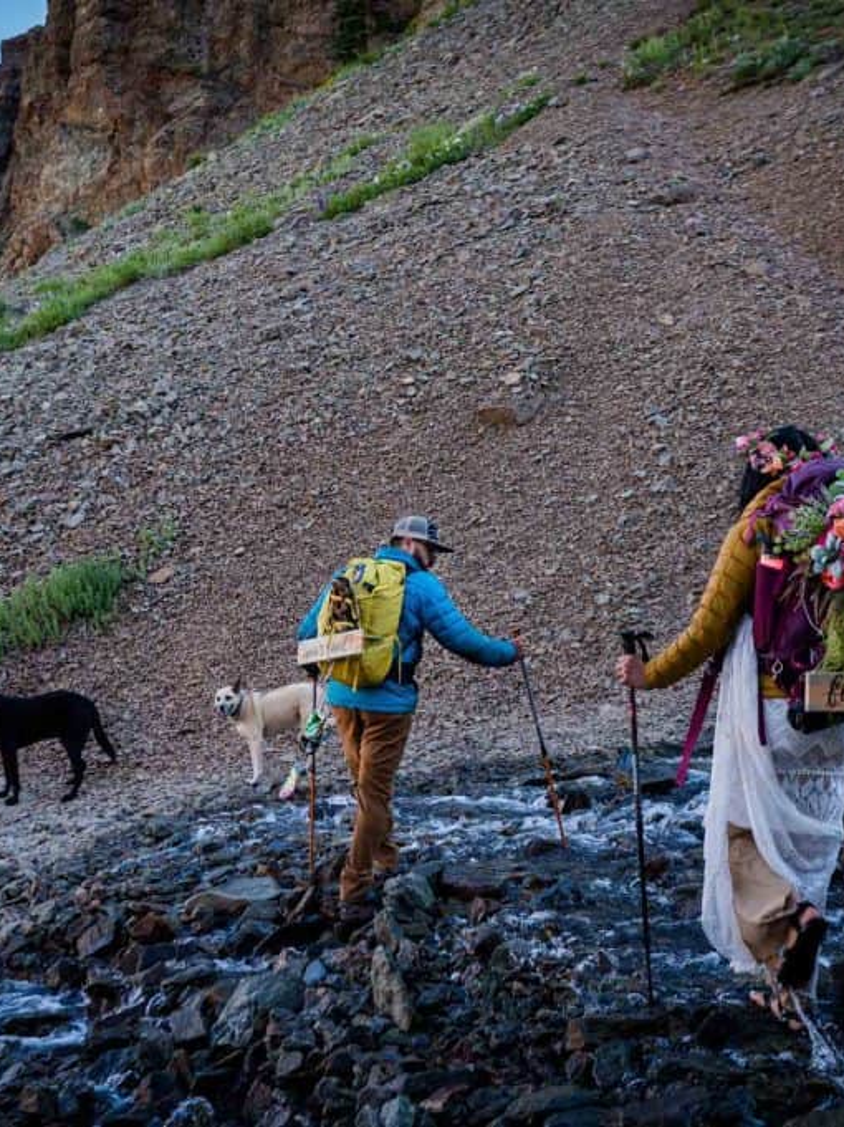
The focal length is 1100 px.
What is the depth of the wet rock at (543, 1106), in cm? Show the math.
Edge pixels: (504, 1111), (597, 1107)
Actual span ≈ 33.8 cm
Span in pixels = sqrt((597 - 504)^2 + (1111 - 1107)^2) = 93 px
Depth = focal length * actual span / span in pixels = 1100 * 33.8 / 93 = 399.8 cm
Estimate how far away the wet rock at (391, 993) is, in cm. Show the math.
Edge pixels: (382, 946), (397, 1028)
Actual span ≈ 36.9 cm
Span in pixels = sqrt((397 - 382)^2 + (1028 - 946)^2) = 83 px
Depth = focal length * actual span / span in pixels = 1100 * 36.9 / 83 = 489.0 cm
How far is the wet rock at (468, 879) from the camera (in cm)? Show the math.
Edge pixels: (440, 882), (504, 882)
Actual span ≈ 34.6 cm
Span in pixels = 504 - 440 = 64 px
Depth = focal length * actual span / span in pixels = 1100 * 34.6 / 64 = 594.7 cm
